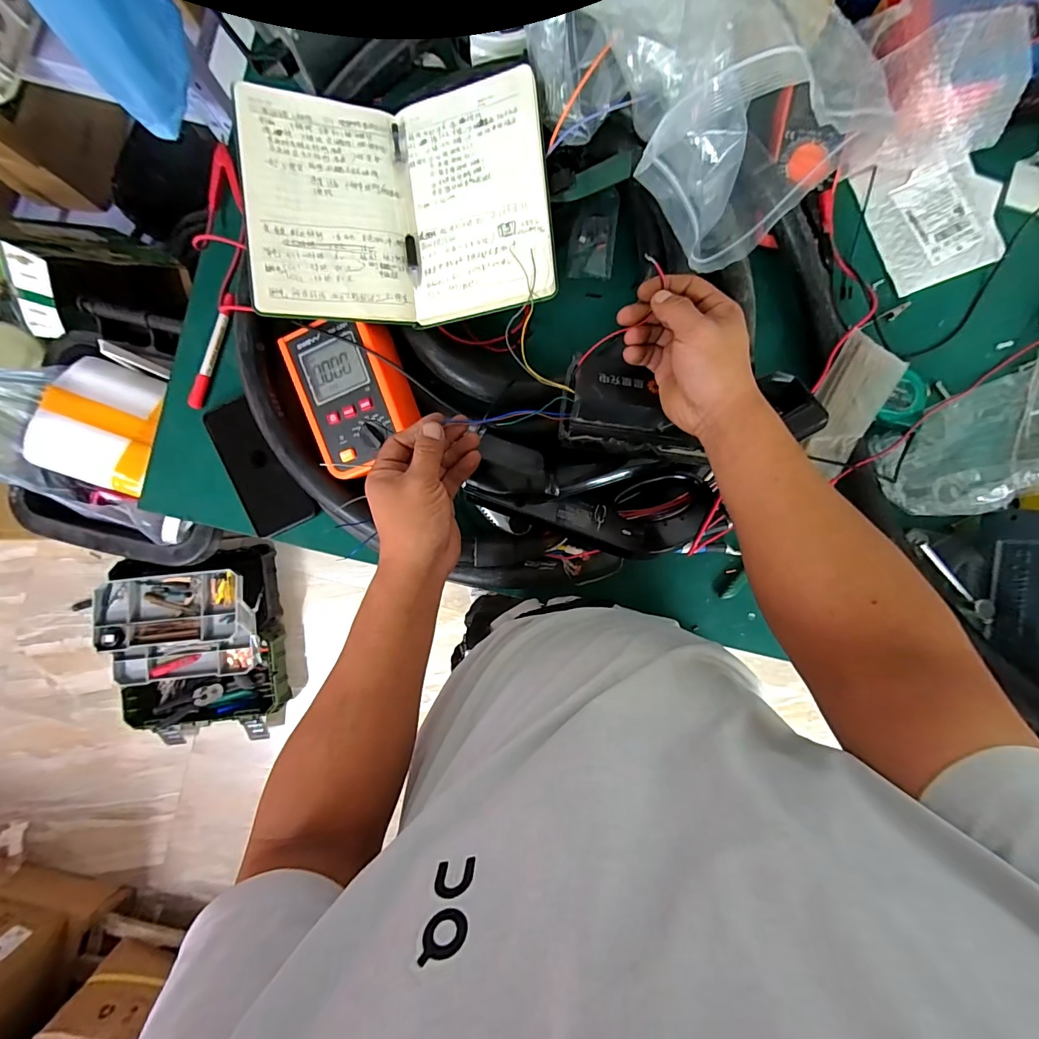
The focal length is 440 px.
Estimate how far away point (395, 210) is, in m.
0.40
